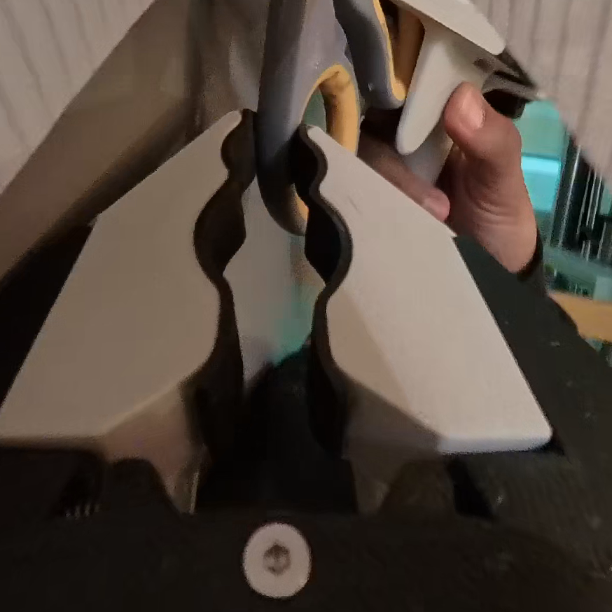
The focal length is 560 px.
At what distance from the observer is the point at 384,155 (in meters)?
0.235

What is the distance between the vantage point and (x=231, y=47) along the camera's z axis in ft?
0.483

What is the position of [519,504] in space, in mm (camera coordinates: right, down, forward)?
(22, 19, 65)

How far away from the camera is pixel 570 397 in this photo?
7.4 cm

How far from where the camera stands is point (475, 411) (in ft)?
0.238

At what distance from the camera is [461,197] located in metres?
0.251

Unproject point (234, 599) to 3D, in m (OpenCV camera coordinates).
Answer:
(-0.006, 0.023, 0.055)

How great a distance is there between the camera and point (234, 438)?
26.0 cm

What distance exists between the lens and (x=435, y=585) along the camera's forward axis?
5.6 centimetres

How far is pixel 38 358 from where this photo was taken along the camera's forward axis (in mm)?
75

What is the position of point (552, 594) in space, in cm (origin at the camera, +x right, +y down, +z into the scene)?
(2.1, 2.3, 5.6)

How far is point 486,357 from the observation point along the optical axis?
7.8 centimetres
